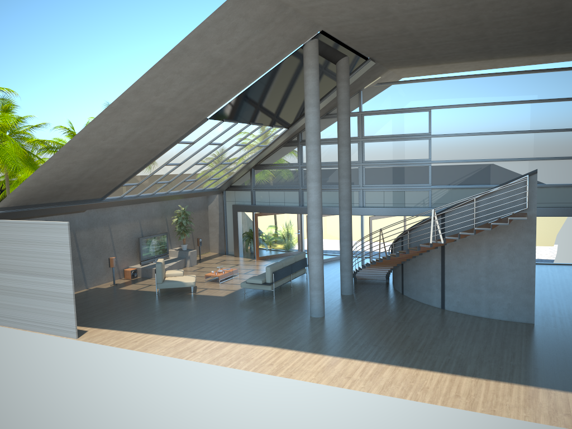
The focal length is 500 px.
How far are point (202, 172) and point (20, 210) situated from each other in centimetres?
648

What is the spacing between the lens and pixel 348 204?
1451cm

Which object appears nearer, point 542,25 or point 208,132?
point 542,25

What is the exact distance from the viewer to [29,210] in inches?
523

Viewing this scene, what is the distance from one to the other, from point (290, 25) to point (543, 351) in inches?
341

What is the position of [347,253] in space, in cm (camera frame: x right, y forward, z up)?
(181, 1464, -115)

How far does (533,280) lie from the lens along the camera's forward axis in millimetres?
11588

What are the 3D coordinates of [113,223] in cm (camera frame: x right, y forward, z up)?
(-611, 1757, -33)

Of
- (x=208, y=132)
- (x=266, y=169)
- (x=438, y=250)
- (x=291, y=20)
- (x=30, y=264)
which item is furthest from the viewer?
(x=266, y=169)

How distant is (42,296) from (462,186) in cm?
1325

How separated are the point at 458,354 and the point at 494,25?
7.84m

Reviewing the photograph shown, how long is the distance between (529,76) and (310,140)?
8.66 meters

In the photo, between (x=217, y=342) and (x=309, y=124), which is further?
(x=309, y=124)

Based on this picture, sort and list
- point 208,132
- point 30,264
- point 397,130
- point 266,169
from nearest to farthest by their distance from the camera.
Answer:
point 30,264
point 208,132
point 397,130
point 266,169

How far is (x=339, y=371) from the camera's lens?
937 centimetres

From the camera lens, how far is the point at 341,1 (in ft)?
32.4

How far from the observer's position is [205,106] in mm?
12787

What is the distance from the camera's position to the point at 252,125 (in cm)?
1581

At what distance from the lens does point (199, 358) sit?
1021 cm

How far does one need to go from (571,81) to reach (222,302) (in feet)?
42.4

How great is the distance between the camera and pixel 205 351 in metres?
10.6

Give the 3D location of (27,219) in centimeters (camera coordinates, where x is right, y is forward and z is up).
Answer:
(-760, 1454, -16)

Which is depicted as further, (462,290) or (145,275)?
(145,275)
